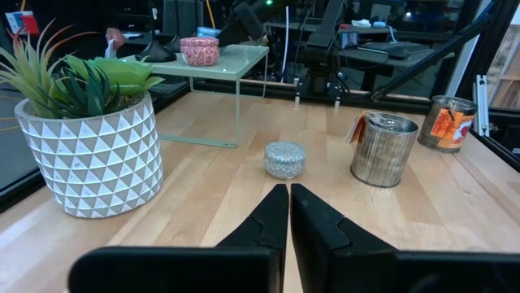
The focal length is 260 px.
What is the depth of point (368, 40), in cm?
131.1
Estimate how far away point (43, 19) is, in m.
2.112
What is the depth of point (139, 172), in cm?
30.5
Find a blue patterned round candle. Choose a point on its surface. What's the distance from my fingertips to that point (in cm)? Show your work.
Where the fingertips would meet: at (286, 195), depth ≈ 11.0 cm
Blue patterned round candle: at (284, 157), depth ≈ 37.3 cm
Ahead = object depth - fingertip depth = 37.3 - 11.0 = 26.3 cm
Right of the fingertips ≈ 2.2 cm
Down from the fingertips ≈ -0.8 cm
Distance = √(ahead² + right² + down²) = √(26.3² + 2.2² + (-0.8)²) = 26.4 cm
